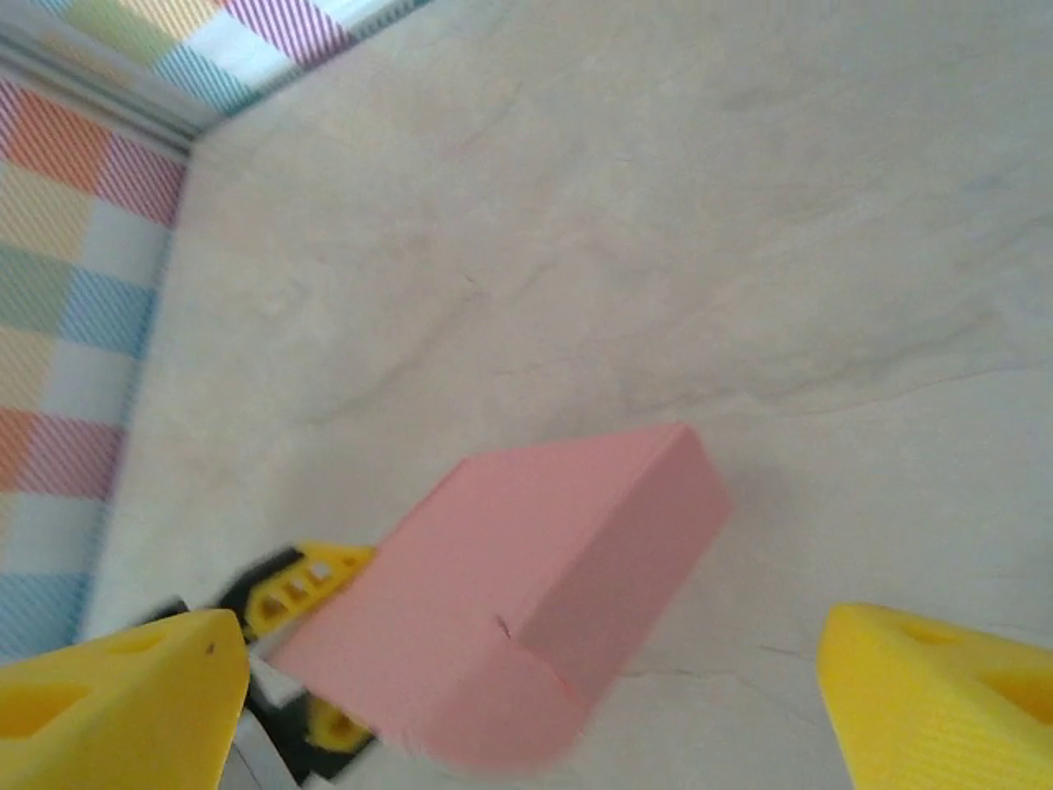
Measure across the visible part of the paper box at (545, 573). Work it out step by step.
True span ≈ 13.9 cm
Opposite edges: (383, 736), (690, 429)
Span in pixels = sqrt((690 - 383)^2 + (736 - 429)^2) = 434 px
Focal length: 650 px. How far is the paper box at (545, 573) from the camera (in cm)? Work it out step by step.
Distance = focal length * true span / span in pixels = 650 * 13.9 / 434 = 20.8 cm
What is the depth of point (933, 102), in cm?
27.0
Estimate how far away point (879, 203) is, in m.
0.275
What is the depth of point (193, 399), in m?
0.642
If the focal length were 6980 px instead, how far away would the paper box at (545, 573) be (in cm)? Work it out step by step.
Distance = focal length * true span / span in pixels = 6980 * 13.9 / 434 = 223.6 cm
